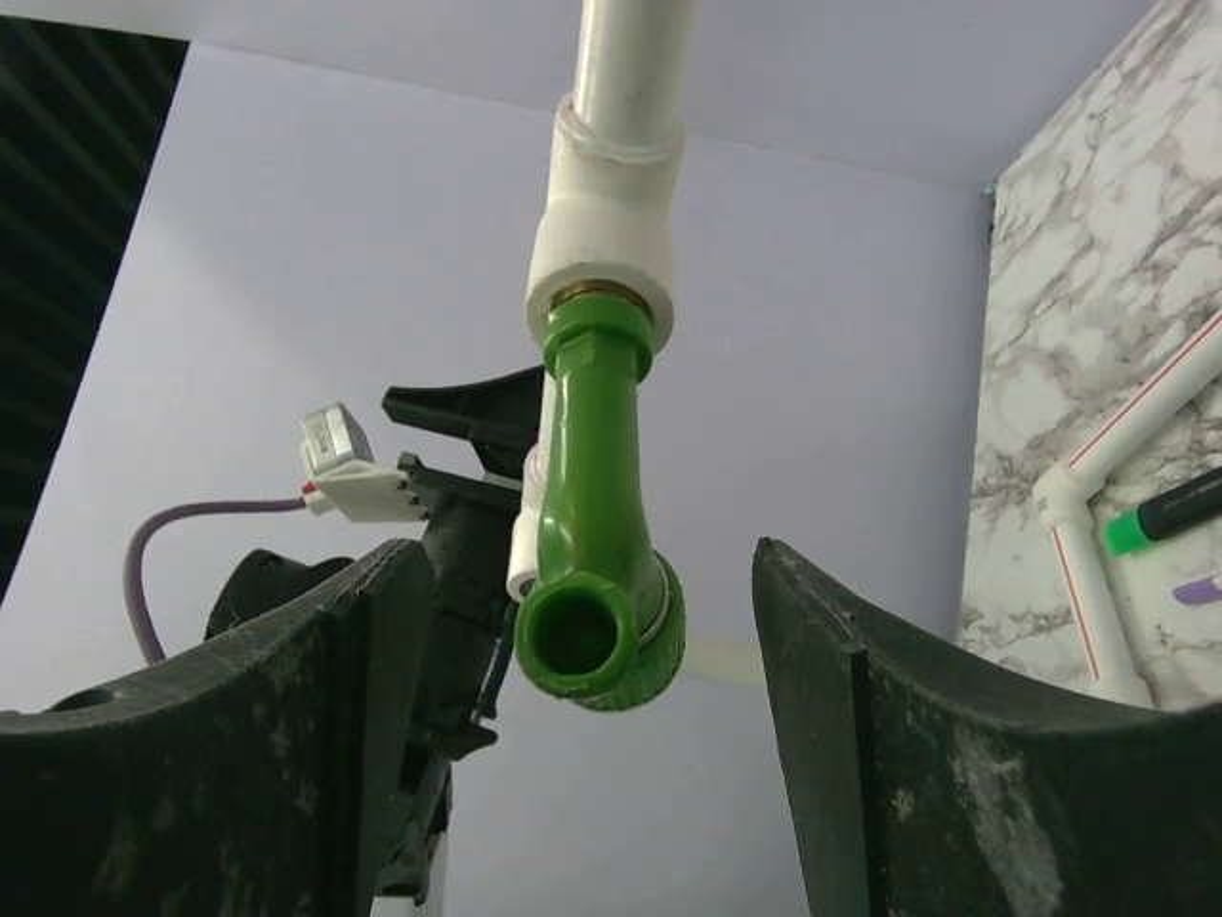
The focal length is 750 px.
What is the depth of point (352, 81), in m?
0.847
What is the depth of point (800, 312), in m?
0.826
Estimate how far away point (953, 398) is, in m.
0.814
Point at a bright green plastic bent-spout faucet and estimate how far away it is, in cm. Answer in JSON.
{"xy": [592, 516], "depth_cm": 14.3}
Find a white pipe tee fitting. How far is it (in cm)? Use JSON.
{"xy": [608, 230], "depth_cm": 17.6}
